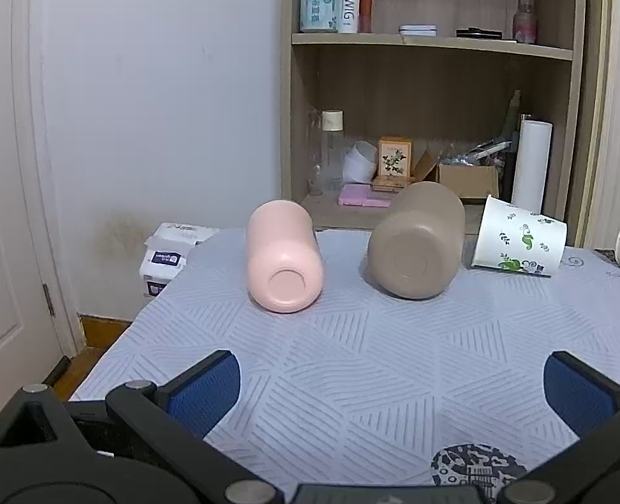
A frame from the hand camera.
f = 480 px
Looking at this photo, what's the depth of the pale patterned cloth at pixel <381, 361>?
=> 31.0 centimeters.
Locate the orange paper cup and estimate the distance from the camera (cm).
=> Not found.
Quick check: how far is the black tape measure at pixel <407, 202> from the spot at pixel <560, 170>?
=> Not in this picture.
What is the depth value of the pink cup?
=> 34.5 centimeters.
